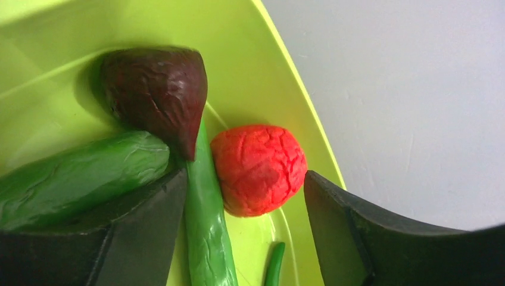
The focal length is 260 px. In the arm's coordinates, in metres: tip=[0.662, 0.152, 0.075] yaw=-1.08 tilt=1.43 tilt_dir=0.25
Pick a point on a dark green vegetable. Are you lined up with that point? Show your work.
Dark green vegetable: pixel (64, 184)
Where the gripper would land, going straight down: (243, 176)
Gap right in the image: about -0.080 m
Gap up in the image: about -0.021 m
Image right, in the arm's axes = (cos(yaw), sin(yaw)) = (cos(-1.08), sin(-1.08)) = (0.471, -0.882)
Image up, in the arm's axes = (-sin(yaw), cos(yaw)) = (0.882, 0.471)
Move = gap right * image right + gap up * image up = -0.080 * (0.471, -0.882) + (-0.021) * (0.882, 0.471) = (-0.056, 0.061) m
Target = tip + move = (0.662, 0.152) + (-0.056, 0.061) = (0.606, 0.213) m
Length of the move = sqrt((-0.056)^2 + 0.061^2) = 0.083 m
Lined up (within 0.02 m)? 0.083 >= 0.02, so no
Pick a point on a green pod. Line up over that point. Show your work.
Green pod: pixel (212, 272)
Where the gripper would land, going straight down: (243, 176)
Gap right in the image: about 0.010 m (measured in the arm's xy plane; from this camera angle, the point appears left of the landing spot)
Gap up in the image: about -0.052 m
Image right, in the arm's axes = (cos(yaw), sin(yaw)) = (cos(-1.08), sin(-1.08)) = (0.471, -0.882)
Image up, in the arm's axes = (-sin(yaw), cos(yaw)) = (0.882, 0.471)
Move = gap right * image right + gap up * image up = 0.010 * (0.471, -0.882) + (-0.052) * (0.882, 0.471) = (-0.041, -0.033) m
Target = tip + move = (0.662, 0.152) + (-0.041, -0.033) = (0.621, 0.119) m
Length of the move = sqrt((-0.041)^2 + (-0.033)^2) = 0.053 m
Lined up before moving (within 0.02 m)? 0.053 >= 0.02, so no
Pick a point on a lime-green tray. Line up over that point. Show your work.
Lime-green tray: pixel (258, 81)
Where the gripper would land, going straight down: (243, 176)
Gap right in the image: about 0.001 m
Gap up in the image: about 0.063 m
Image right, in the arm's axes = (cos(yaw), sin(yaw)) = (cos(-1.08), sin(-1.08)) = (0.471, -0.882)
Image up, in the arm's axes = (-sin(yaw), cos(yaw)) = (0.882, 0.471)
Move = gap right * image right + gap up * image up = 0.001 * (0.471, -0.882) + 0.063 * (0.882, 0.471) = (0.056, 0.029) m
Target = tip + move = (0.662, 0.152) + (0.056, 0.029) = (0.718, 0.181) m
Length of the move = sqrt(0.056^2 + 0.029^2) = 0.063 m
Lined up before moving (within 0.02 m)? 0.063 >= 0.02, so no
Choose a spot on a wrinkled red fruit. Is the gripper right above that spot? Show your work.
Wrinkled red fruit: pixel (260, 162)
Where the gripper would land, going straight down: (243, 176)
Gap right in the image: about 0.006 m
Gap up in the image: about 0.008 m
Image right, in the arm's axes = (cos(yaw), sin(yaw)) = (cos(-1.08), sin(-1.08)) = (0.471, -0.882)
Image up, in the arm's axes = (-sin(yaw), cos(yaw)) = (0.882, 0.471)
Move = gap right * image right + gap up * image up = 0.006 * (0.471, -0.882) + 0.008 * (0.882, 0.471) = (0.010, -0.002) m
Target = tip + move = (0.662, 0.152) + (0.010, -0.002) = (0.672, 0.150) m
Length of the move = sqrt(0.010^2 + (-0.002)^2) = 0.010 m
Lined up (within 0.02 m)? 0.010 < 0.02, so yes
